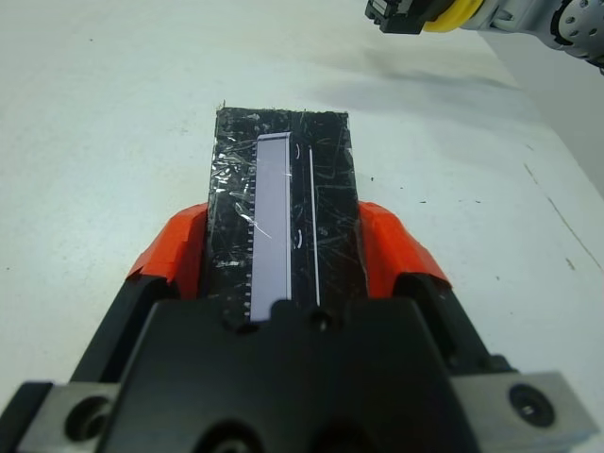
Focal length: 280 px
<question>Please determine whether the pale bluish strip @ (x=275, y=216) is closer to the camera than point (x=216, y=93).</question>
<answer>Yes.</answer>
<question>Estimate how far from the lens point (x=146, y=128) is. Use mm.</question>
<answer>About 184 mm.</answer>
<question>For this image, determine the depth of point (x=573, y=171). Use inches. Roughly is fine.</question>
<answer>About 7 in.</answer>
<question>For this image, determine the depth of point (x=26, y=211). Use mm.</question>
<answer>About 147 mm.</answer>
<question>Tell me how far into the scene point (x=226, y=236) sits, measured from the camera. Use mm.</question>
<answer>About 113 mm.</answer>
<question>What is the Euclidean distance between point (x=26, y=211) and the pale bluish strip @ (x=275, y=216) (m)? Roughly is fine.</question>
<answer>About 0.13 m.</answer>
